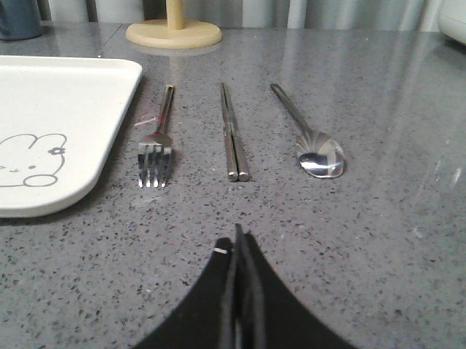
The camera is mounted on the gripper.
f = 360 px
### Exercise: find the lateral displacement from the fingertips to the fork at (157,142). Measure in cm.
left 5.7

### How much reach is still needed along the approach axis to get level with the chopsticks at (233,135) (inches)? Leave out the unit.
7.4

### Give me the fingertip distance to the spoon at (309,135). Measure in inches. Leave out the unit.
7.6

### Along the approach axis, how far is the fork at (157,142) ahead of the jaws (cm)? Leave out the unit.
15.0

